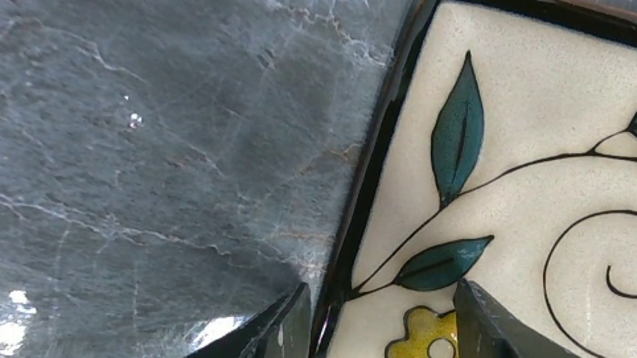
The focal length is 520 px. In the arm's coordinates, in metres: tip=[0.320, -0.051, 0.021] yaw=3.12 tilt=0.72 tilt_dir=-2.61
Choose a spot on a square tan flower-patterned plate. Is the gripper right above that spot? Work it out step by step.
Square tan flower-patterned plate: at (580, 159)
Spot straight below the gripper: (373, 288)
Offset right in the picture ≈ 0.049 m
Offset up in the picture ≈ 0.037 m
Picture right, in the arm's axes = (cos(yaw), sin(yaw)) = (cos(3.12), sin(3.12)) = (-1.000, 0.022)
Picture up, in the arm's axes = (-sin(yaw), cos(yaw)) = (-0.022, -1.000)
Move = offset right × picture right + offset up × picture up = 0.049 × (-1.000, 0.022) + 0.037 × (-0.022, -1.000) = (-0.050, -0.036) m
Goal = tip + move = (0.320, -0.051) + (-0.050, -0.036) = (0.270, -0.087) m
Length of the move = √((-0.050)² + (-0.036)²) = 0.062 m
Lined up (within 0.02 m)? 0.062 ≥ 0.02, so no
